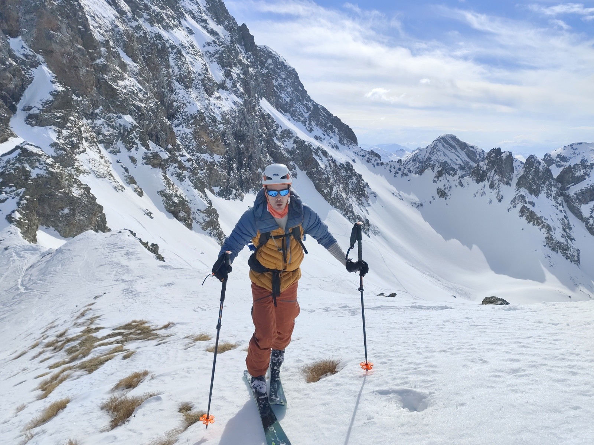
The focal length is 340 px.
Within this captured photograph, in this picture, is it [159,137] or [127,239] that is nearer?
[127,239]

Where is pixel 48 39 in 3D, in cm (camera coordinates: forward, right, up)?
(5109, -3703, 2739)

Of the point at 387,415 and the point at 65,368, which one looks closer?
the point at 387,415

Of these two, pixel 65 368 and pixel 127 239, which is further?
pixel 127 239

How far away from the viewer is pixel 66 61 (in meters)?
52.2

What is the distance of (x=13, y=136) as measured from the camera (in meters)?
39.7

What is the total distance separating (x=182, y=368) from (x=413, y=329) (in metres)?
5.40

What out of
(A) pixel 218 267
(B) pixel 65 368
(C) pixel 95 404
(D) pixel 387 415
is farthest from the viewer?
(B) pixel 65 368

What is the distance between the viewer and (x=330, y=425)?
4359 mm

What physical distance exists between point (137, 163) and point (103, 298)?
46.2m

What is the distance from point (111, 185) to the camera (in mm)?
46906

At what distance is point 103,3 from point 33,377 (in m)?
84.3

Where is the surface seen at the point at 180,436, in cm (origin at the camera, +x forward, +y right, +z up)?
(482, -164, -302)

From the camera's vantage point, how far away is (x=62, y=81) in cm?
5141

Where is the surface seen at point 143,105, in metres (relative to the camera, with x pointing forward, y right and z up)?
(63.47, -28.52, 21.78)

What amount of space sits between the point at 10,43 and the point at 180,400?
64829 millimetres

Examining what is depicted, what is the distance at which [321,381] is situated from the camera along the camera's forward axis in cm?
569

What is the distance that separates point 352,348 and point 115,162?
184 ft

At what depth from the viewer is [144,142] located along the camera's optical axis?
196 ft

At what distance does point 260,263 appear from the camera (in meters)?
5.32

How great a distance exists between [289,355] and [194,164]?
6997cm

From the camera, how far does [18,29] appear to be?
165 feet

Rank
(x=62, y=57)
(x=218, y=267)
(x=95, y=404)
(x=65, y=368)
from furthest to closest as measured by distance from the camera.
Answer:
(x=62, y=57)
(x=65, y=368)
(x=95, y=404)
(x=218, y=267)
